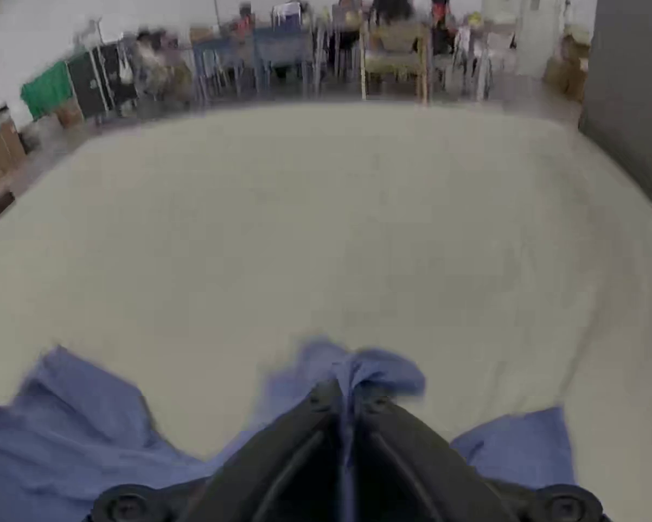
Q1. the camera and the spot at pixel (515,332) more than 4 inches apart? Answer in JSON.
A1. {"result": true}

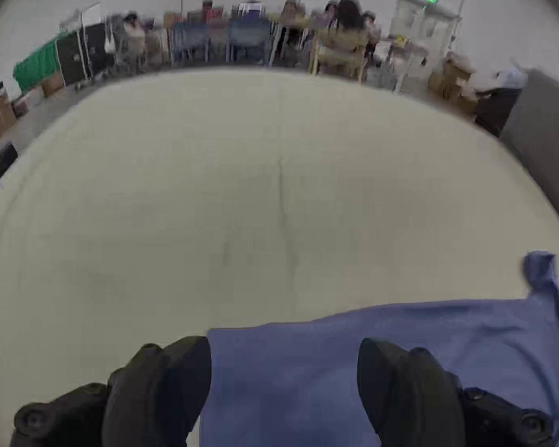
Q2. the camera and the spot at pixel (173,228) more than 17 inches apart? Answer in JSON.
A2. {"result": false}

